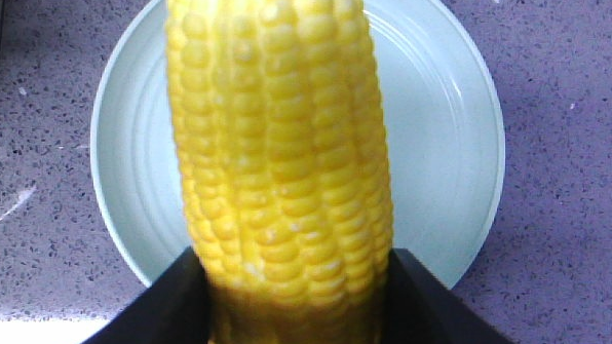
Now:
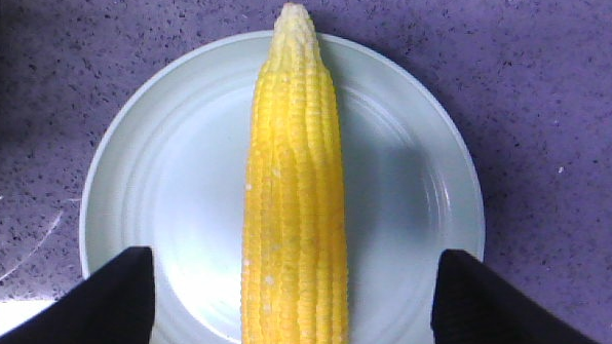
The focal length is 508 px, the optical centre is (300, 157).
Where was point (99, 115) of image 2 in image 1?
[111, 30]
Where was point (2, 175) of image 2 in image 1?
[5, 85]
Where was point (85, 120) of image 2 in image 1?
[96, 34]
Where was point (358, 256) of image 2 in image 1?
hidden
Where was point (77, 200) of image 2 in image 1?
[84, 114]
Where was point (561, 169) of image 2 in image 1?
[572, 106]
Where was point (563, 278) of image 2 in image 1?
[575, 212]
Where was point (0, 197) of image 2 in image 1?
[1, 107]
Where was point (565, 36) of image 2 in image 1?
out of view
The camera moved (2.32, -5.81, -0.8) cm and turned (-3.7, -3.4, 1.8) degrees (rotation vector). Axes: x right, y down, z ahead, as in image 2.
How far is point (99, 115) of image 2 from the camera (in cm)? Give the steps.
In image 1: (111, 30)
Lens distortion: small
With the camera's turn undone = (111, 30) rotated by (3.7, 3.4, -1.8) degrees = (137, 3)
Shift in y = 3 - 115 = -112 px
Pixels from centre = 3 - 157 = -154 px
Depth = (focal length × move down - pixels from centre × move ahead) / shift = (508 × (-5.81) - (-154) × (-0.8)) / (-112) = (-2951.48 - 123.2) / (-112) = -3074.68 / (-112) = 27.5 cm
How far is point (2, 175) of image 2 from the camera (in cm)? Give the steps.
In image 1: (5, 85)
Lens distortion: small
With the camera's turn undone = (5, 85) rotated by (3.7, 3.4, -1.8) degrees = (39, 63)
Shift in y = 63 - 175 = -112 px
Pixels from centre = 63 - 157 = -94 px
Depth = (focal length × move down - pixels from centre × move ahead) / shift = (508 × (-5.81) - (-94) × (-0.8)) / (-112) = (-2951.48 - 75.2) / (-112) = -3026.68 / (-112) = 27.0 cm
